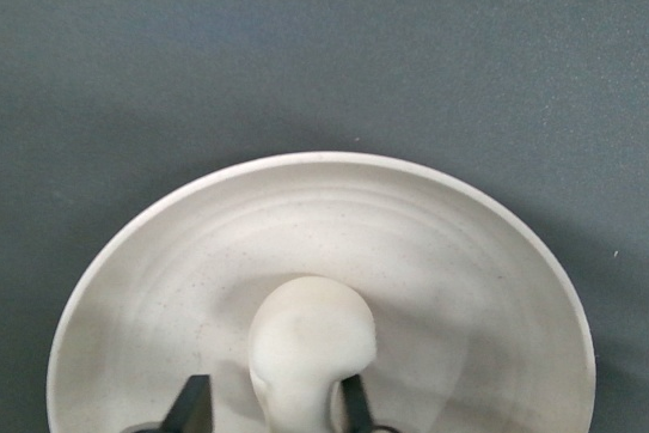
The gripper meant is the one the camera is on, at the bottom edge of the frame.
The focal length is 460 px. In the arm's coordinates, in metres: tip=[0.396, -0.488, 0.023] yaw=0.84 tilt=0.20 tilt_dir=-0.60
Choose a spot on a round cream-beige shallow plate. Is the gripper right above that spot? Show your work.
Round cream-beige shallow plate: at (481, 299)
Going straight down, the gripper lands at: (275, 419)
Error right in the image ≈ 0.078 m
Error up in the image ≈ 0.036 m
Image right, in the arm's axes = (cos(yaw), sin(yaw)) = (cos(0.84), sin(0.84)) = (0.667, 0.745)
Image up, in the arm's axes = (-sin(yaw), cos(yaw)) = (-0.745, 0.667)
Move = error right × image right + error up × image up = 0.078 × (0.667, 0.745) + 0.036 × (-0.745, 0.667) = (0.025, 0.082) m
New position = tip + move = (0.396, -0.488) + (0.025, 0.082) = (0.421, -0.406) m
Length of the move = √(0.025² + 0.082²) = 0.086 m
Lined up (within 0.02 m)? 0.086 ≥ 0.02, so no
